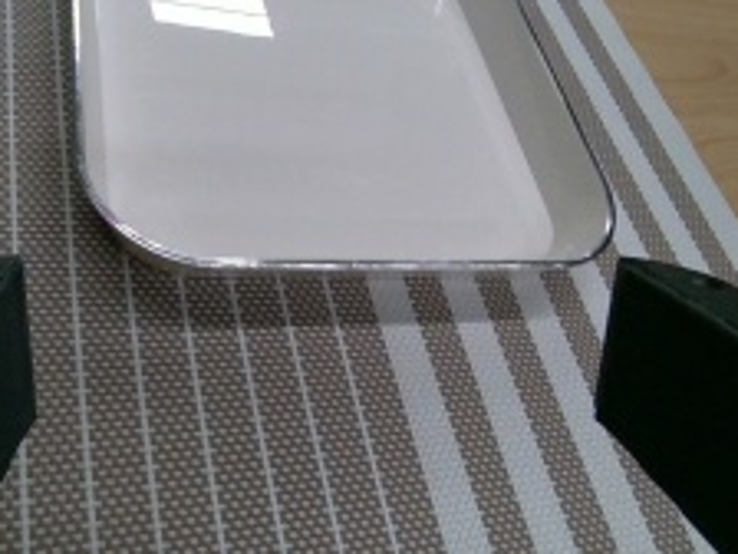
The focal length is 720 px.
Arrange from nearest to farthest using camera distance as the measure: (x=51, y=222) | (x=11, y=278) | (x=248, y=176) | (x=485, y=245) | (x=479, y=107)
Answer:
1. (x=11, y=278)
2. (x=51, y=222)
3. (x=248, y=176)
4. (x=485, y=245)
5. (x=479, y=107)

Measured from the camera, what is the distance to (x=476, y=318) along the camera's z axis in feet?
0.661

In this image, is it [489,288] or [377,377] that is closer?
[377,377]

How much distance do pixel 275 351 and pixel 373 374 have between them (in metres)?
0.026

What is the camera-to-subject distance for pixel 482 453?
18.1cm

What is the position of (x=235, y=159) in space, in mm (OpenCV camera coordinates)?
(-37, -33, 195)

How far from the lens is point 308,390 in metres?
0.170

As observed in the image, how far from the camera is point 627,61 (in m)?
0.298

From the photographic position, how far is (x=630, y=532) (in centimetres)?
18.7

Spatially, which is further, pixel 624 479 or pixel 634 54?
pixel 634 54

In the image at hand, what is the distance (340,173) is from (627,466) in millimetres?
108

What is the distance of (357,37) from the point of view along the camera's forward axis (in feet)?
0.793

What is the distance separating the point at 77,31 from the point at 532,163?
0.480ft

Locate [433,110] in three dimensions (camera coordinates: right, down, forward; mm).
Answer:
(20, -54, 237)

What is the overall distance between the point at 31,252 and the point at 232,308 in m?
0.049

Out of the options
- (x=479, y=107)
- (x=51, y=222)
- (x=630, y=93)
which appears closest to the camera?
(x=51, y=222)

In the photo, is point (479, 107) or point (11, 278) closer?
point (11, 278)

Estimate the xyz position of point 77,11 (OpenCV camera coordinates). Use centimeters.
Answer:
(-7.6, -7.0, 17.7)

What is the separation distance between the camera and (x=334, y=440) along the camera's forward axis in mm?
167

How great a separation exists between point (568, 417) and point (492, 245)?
0.052 metres

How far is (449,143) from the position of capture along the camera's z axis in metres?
0.233

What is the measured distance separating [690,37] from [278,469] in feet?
0.896

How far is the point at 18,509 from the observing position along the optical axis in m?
0.132
